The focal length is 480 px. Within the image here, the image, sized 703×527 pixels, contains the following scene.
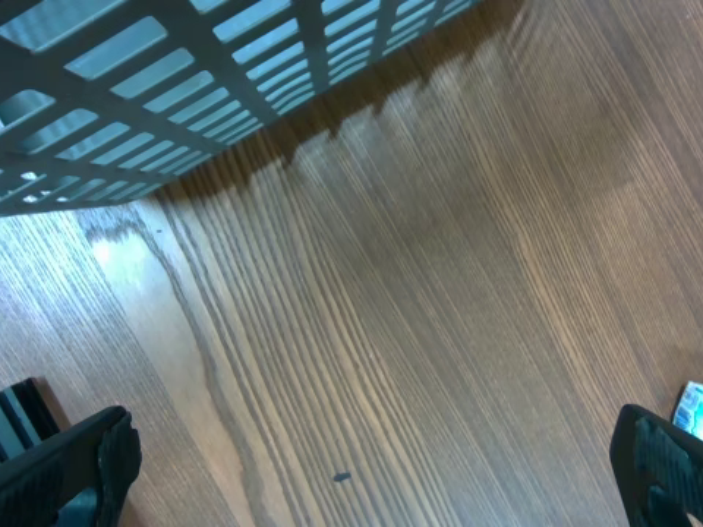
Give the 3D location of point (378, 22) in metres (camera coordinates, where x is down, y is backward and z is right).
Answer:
(-0.116, -0.228, 0.013)

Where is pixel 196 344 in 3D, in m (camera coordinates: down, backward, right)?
(0.059, -0.349, -0.111)

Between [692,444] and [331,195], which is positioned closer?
[692,444]

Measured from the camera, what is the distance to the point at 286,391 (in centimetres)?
34.8

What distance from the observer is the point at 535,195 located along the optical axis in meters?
0.337

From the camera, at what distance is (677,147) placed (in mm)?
332

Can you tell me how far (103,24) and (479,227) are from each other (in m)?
0.272

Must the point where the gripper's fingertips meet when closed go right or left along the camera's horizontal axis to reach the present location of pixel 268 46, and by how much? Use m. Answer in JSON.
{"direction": "left", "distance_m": 0.035}

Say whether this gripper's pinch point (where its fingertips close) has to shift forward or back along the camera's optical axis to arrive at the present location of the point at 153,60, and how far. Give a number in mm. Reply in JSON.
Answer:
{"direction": "forward", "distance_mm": 49}

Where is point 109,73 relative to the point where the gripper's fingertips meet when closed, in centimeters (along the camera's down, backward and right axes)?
(-8.8, -4.3, -7.3)

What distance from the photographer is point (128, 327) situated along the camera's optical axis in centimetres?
35.1

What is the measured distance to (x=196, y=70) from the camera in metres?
0.166

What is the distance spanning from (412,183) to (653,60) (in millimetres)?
197

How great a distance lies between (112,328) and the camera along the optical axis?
351 mm

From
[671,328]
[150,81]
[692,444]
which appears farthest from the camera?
[671,328]

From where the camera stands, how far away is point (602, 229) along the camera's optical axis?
33.6 cm

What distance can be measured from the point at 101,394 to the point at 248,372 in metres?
0.108

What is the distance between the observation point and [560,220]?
337 millimetres

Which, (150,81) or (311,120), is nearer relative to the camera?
(150,81)

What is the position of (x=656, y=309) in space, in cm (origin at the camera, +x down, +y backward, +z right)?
(3.4, -33.7, 22.5)

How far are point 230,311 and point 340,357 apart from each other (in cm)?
8.6

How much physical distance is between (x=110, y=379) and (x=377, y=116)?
0.888 ft

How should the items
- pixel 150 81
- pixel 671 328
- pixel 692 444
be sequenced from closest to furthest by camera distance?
pixel 692 444 < pixel 150 81 < pixel 671 328

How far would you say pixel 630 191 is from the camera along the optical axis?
0.334 meters

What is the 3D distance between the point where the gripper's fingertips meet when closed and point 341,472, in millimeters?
281

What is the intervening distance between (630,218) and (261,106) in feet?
0.881

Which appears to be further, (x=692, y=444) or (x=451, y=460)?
(x=451, y=460)
